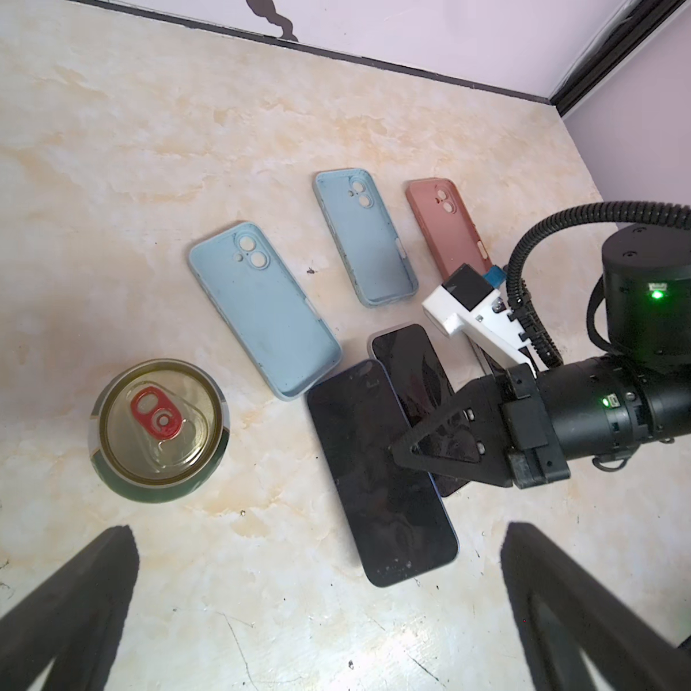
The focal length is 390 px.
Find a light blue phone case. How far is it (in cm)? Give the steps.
Location: (262, 303)
Opposite edges: (216, 235), (315, 381)
Span in pixels = sqrt((315 - 216)**2 + (381 - 235)**2) = 176 px
Physical span ~ 15.2 cm
Depth = focal length * physical span / span in pixels = 390 * 15.2 / 176 = 33.7 cm
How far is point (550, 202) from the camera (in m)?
0.58
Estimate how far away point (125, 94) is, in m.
0.37
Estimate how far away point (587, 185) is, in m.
0.65
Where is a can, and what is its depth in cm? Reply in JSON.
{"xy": [158, 425], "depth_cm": 17.7}
